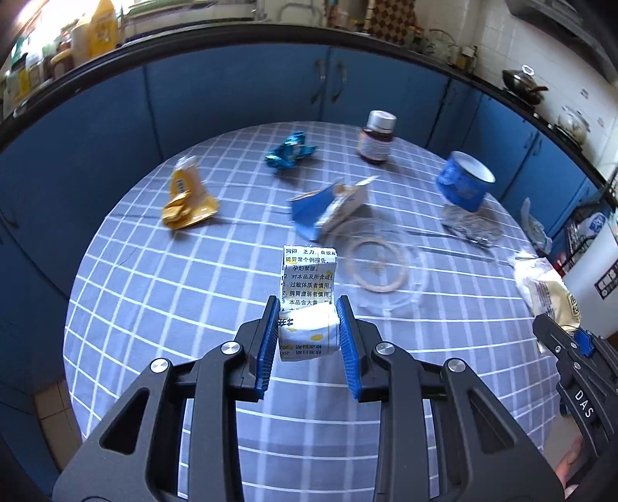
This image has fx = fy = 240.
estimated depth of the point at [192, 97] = 31 cm
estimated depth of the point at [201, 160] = 27 cm
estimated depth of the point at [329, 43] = 37 cm
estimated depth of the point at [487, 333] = 16 cm
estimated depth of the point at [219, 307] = 16 cm
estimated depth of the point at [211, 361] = 7 cm
